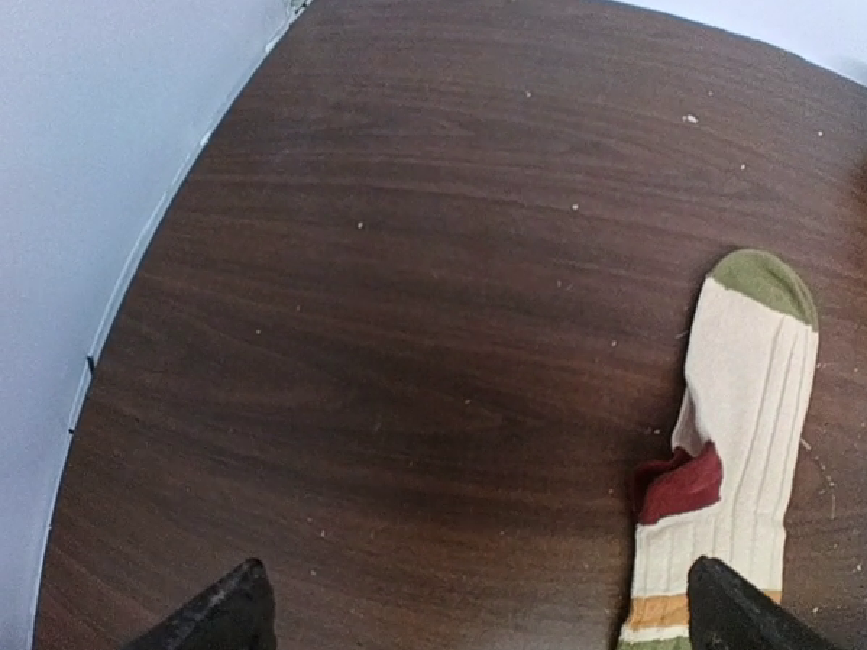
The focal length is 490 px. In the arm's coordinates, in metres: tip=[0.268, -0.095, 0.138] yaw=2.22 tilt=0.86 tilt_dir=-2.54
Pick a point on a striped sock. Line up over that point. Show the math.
Striped sock: pixel (715, 503)
Going straight down, the gripper lands at: (471, 569)
Error right in the picture ≈ 0.119 m
Error up in the picture ≈ 0.026 m
Picture right, in the arm's axes = (cos(yaw), sin(yaw)) = (cos(2.22), sin(2.22)) = (-0.605, 0.797)
Picture up, in the arm's axes = (-sin(yaw), cos(yaw)) = (-0.797, -0.605)
Move = error right × picture right + error up × picture up = 0.119 × (-0.605, 0.797) + 0.026 × (-0.797, -0.605) = (-0.093, 0.079) m
Goal = tip + move = (0.268, -0.095) + (-0.093, 0.079) = (0.175, -0.016) m
Distance to move = √((-0.093)² + 0.079²) = 0.122 m
Lined up before moving (within 0.02 m)? 0.122 ≥ 0.02, so no
